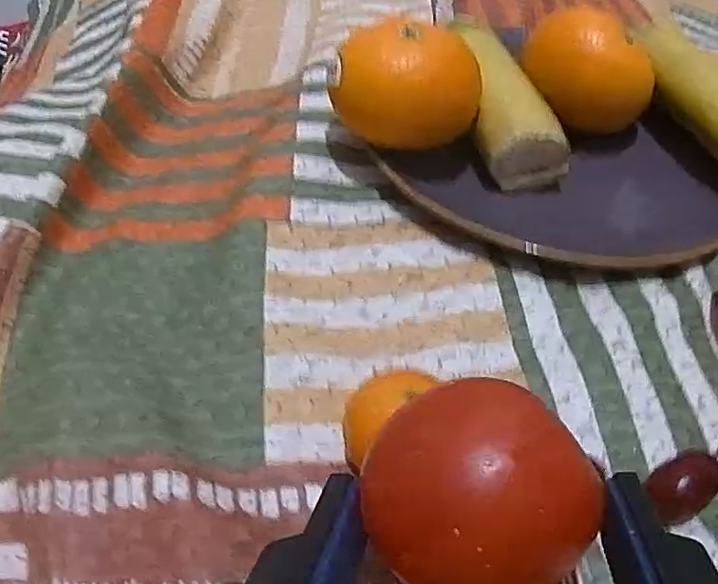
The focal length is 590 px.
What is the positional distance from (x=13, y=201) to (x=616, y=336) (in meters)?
0.262

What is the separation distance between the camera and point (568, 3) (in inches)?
15.21

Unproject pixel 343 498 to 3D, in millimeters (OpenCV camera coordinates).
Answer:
(-4, 38, 105)

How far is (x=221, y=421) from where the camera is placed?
17.1cm

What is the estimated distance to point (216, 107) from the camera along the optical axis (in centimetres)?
29.5

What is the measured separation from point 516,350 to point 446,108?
3.86 inches

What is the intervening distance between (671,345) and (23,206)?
0.841 ft

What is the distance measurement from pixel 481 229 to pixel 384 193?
5.2 centimetres

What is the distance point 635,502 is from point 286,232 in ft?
0.543

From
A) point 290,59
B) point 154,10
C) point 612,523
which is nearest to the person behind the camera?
point 612,523

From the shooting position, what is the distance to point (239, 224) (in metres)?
0.223

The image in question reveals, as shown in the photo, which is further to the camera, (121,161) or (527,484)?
(121,161)

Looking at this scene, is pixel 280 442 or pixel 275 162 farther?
pixel 275 162

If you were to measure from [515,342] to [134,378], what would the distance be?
12.7 cm

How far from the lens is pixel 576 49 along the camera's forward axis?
0.772ft

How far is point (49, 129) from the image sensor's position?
0.274m

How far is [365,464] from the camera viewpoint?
0.113 metres

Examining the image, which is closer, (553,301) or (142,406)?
(142,406)

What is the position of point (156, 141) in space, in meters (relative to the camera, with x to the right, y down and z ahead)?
(-0.103, -0.075, 0.274)

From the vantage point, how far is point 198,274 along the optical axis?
0.212 m

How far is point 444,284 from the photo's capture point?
20.7cm

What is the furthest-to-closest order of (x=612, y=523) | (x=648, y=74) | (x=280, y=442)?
1. (x=648, y=74)
2. (x=280, y=442)
3. (x=612, y=523)

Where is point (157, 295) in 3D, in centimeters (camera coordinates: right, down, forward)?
(-7.5, 0.0, 20.6)
